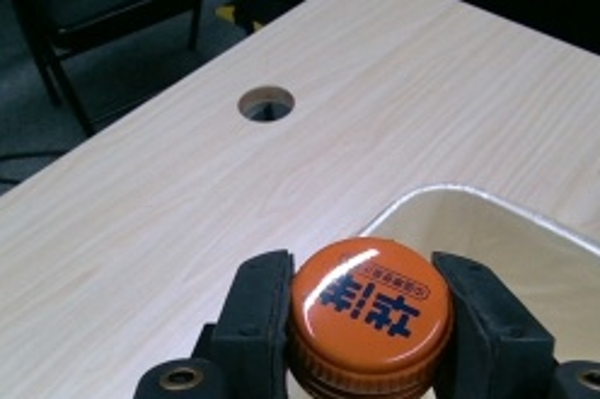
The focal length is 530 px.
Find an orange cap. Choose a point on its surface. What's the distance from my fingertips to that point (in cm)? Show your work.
Where the fingertips would meet: at (361, 305), depth ≈ 11.4 cm
Orange cap: at (371, 303), depth ≈ 9.0 cm
Ahead = object depth - fingertip depth = 9.0 - 11.4 = -2.4 cm
Right of the fingertips ≈ 0.0 cm
Down from the fingertips ≈ -0.2 cm
Straight-line distance = sqrt(ahead^2 + right^2 + down^2) = sqrt((-2.4)^2 + 0.0^2 + (-0.2)^2) = 2.4 cm
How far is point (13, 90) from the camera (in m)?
1.480
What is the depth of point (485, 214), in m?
0.210
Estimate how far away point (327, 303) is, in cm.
9.0
